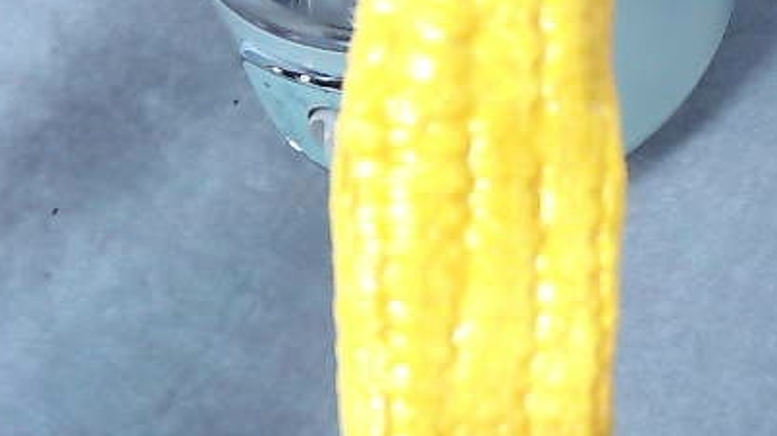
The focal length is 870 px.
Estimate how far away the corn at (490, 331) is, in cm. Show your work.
Actual span ≈ 3.2 cm
Opposite edges: (336, 331), (616, 331)
Apparent span = 616 - 336 = 280 px
Depth = focal length * actual span / apparent span = 870 * 3.2 / 280 = 9.9 cm
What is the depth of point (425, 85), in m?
0.095
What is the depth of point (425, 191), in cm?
9.5
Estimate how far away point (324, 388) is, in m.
0.426
